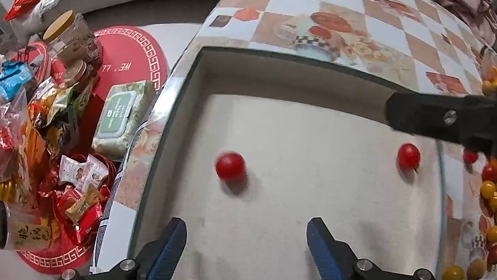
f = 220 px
Operator: Can I get the width of the red cherry tomato at (229, 164)?
[A] 2.0 centimeters
[B] 3.6 centimeters
Robot: A
